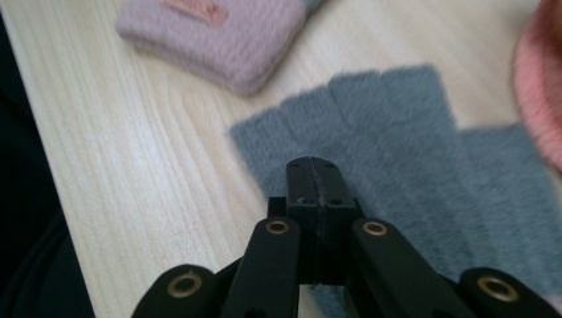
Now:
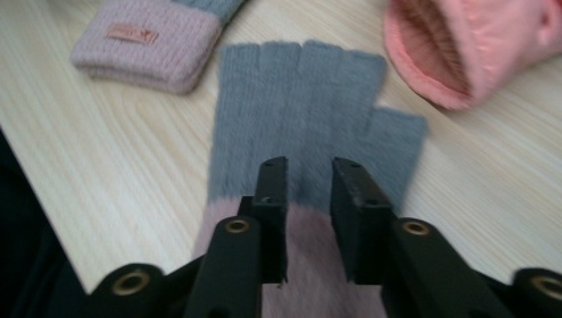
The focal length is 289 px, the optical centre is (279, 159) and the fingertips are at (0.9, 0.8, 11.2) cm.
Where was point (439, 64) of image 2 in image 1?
out of view
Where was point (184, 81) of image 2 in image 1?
[251, 83]
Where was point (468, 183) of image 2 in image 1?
out of view
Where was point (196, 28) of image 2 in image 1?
[277, 14]
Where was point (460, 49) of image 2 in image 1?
out of view
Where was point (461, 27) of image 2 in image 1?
out of view
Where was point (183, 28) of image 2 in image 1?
[261, 11]
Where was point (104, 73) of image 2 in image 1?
[152, 49]
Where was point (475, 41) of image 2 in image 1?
out of view
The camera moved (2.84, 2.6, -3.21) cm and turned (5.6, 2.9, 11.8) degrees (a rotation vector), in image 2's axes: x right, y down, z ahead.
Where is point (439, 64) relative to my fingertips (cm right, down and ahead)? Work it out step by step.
Match in image 1: out of view, so can't triangulate
Depth by eye ≈ 14.5 cm
Right of the camera ≈ 8.1 cm
Down from the camera ≈ -4.9 cm
From the fingertips = (right, down, depth) − fingertips = (8.1, -4.9, 14.5) − (0.9, 0.8, 11.2) = (7.2, -5.7, 3.3) cm
If I closed now, would that point be between the fingertips? no
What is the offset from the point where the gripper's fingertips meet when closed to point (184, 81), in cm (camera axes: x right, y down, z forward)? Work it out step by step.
Match in image 1: (251, 83)
Lens distortion: small
With the camera's turn undone = (251, 83) rotated by (-5.6, -2.9, -11.8) degrees = (225, 121)
Parallax in x = 225 − 184 = 41 px
Pixels from centre = 225 − 279 = -54 px
Depth = (focal length × move right − pixels from centre × move ahead) / parallax = (289 × 2.84 − (-54) × (-3.21)) / 41 = (820.76 − 173.34) / 41 = 647.42 / 41 = 15.8 cm
Right of the camera = (x − centre x) × depth / focal length = (184 − 279) × 15.8 / 289 = -5.2 cm
Down from the camera = (y − centre y) × depth / focal length = (81 − 159) × 15.8 / 289 = -4.3 cm
From the fingertips = (right, down, depth) − fingertips = (-5.2, -4.3, 15.8) − (0.9, 0.8, 11.2) = (-6.1, -5.1, 4.6) cm
If I closed now, would that point be between the fingertips? no
